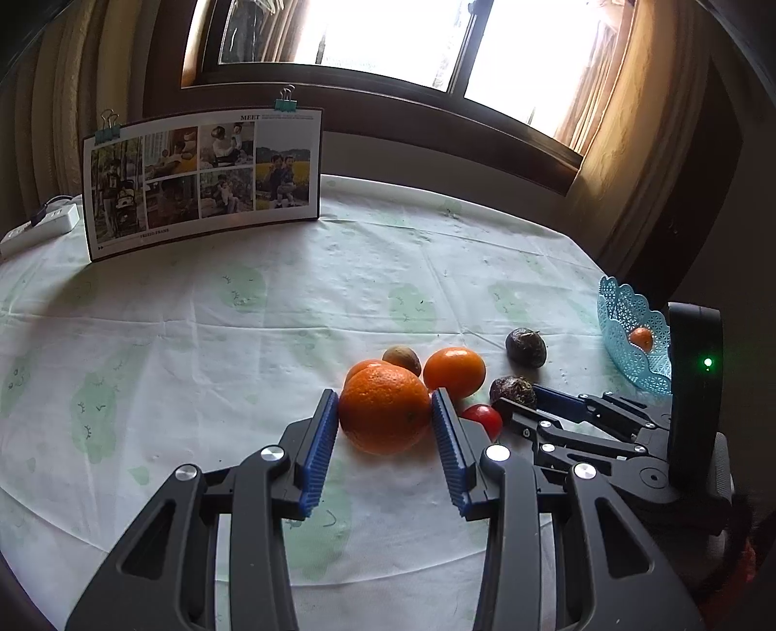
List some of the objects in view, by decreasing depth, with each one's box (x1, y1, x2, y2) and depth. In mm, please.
- teal binder clip: [274, 84, 297, 112]; 261 mm
- dark brown round fruit: [505, 328, 547, 368]; 242 mm
- photo calendar board: [82, 108, 322, 261]; 233 mm
- brown round nut: [382, 345, 422, 377]; 197 mm

